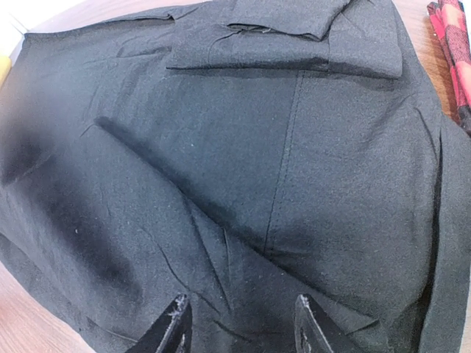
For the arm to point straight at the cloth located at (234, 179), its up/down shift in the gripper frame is 2 centimeters up.
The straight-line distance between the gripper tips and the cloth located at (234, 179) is 8 centimeters.
